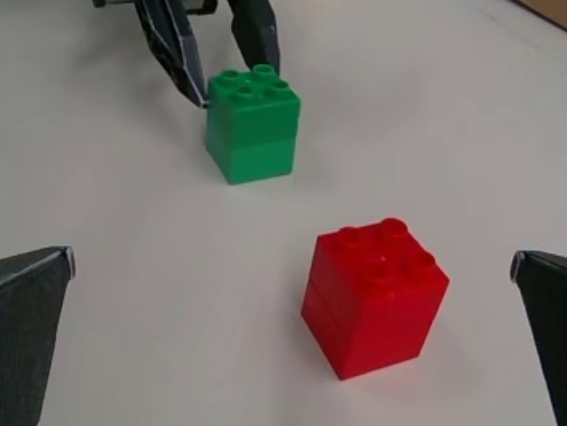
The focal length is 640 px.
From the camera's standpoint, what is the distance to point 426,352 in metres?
0.212

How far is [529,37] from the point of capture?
0.442 meters

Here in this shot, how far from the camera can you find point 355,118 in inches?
12.72

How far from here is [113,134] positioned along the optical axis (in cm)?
28.6

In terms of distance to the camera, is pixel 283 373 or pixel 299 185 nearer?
pixel 283 373

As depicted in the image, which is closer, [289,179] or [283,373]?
[283,373]

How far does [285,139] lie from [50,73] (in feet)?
0.453

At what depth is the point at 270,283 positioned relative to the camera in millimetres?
228

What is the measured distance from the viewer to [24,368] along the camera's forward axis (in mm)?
80

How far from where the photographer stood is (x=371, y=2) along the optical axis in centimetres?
46.0

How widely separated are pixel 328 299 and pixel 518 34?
0.324 meters

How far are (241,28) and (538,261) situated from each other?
0.821 ft

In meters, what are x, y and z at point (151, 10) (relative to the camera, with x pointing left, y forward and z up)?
(0.059, 0.283, 0.091)

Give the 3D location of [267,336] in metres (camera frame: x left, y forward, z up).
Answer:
(0.005, 0.209, -0.041)

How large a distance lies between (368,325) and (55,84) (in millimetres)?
211

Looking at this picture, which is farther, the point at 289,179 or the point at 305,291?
the point at 289,179

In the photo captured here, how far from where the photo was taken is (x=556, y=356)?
0.089 metres

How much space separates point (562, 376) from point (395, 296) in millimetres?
97

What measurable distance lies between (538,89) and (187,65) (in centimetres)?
22.1

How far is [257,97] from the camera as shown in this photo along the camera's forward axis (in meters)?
0.256

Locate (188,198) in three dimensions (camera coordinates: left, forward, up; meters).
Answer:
(0.039, 0.260, 0.006)
